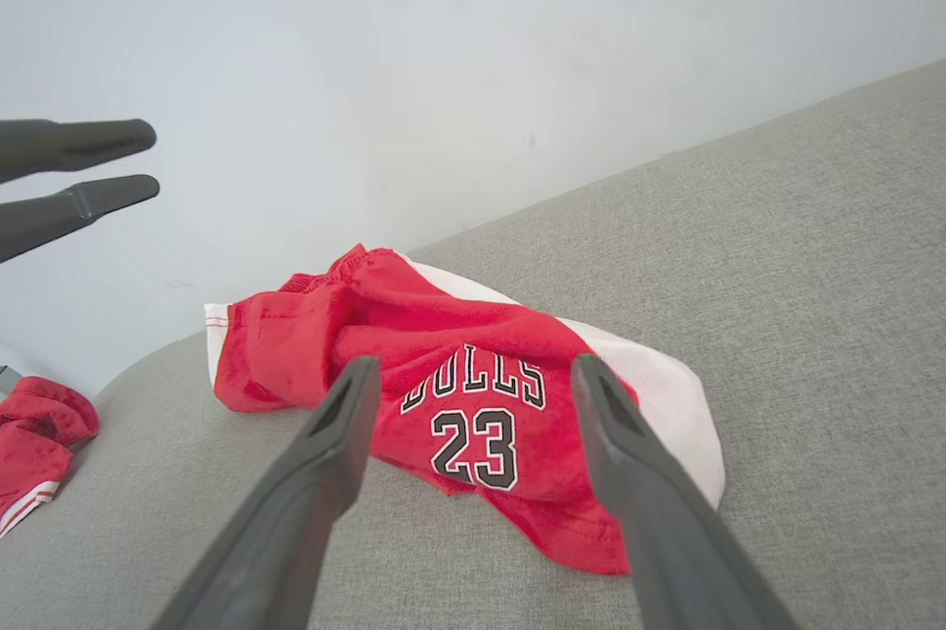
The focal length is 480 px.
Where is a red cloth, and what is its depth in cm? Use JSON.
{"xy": [476, 429], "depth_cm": 18.9}
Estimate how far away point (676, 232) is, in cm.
27.9
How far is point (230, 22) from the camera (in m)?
0.475
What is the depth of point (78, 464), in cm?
42.3
